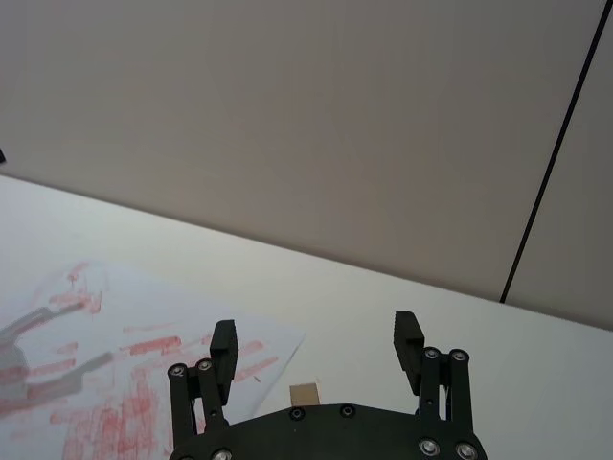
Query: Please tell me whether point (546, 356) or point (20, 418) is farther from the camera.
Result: Point (546, 356).
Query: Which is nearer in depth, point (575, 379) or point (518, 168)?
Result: Point (575, 379).
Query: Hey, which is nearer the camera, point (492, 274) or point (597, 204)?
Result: Point (597, 204).
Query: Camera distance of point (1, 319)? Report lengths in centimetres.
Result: 34.4 cm.
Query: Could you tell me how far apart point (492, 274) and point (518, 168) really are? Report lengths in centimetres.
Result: 11.8 cm.
